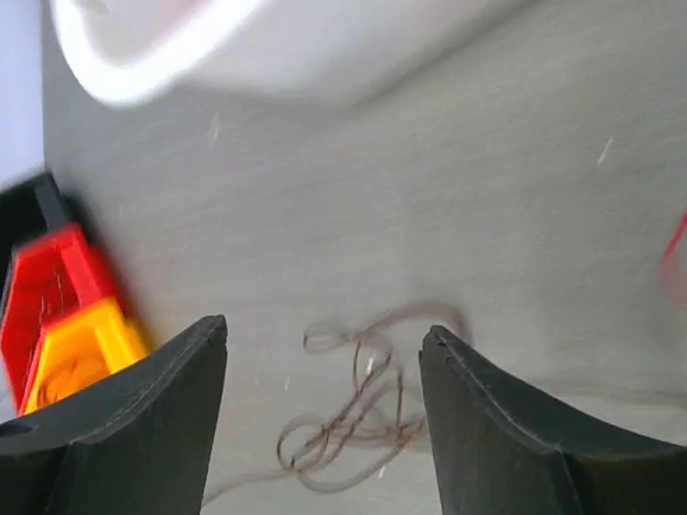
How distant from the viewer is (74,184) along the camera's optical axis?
2.147 feet

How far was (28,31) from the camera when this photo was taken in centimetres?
80.5

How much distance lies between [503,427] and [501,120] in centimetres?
21.5

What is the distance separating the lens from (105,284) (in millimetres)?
549

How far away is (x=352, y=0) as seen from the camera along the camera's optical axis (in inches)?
8.18

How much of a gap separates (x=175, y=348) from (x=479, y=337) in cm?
19.1

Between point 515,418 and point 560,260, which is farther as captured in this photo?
point 560,260

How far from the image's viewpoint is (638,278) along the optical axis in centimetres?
22.5

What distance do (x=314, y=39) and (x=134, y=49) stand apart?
0.10m

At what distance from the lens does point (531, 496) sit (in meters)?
0.07

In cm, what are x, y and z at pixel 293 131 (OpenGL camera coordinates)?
(-3.4, 8.5, -37.3)

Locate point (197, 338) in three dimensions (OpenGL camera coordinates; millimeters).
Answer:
(-34, -19, -125)

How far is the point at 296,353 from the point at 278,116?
0.543ft

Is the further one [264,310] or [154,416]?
[264,310]

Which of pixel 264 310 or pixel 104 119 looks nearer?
pixel 264 310

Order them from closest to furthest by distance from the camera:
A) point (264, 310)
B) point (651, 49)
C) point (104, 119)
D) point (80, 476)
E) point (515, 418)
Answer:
point (80, 476), point (515, 418), point (651, 49), point (264, 310), point (104, 119)

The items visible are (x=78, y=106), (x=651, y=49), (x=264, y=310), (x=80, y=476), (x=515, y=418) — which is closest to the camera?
(x=80, y=476)

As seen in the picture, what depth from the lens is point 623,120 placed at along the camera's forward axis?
0.23 meters

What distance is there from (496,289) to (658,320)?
7.2 cm

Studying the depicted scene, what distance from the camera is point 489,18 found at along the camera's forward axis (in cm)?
27.0

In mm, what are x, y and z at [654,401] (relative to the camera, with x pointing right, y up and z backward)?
(125, -58, -220)

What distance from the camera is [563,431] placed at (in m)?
0.07

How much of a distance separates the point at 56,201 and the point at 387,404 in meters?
0.48
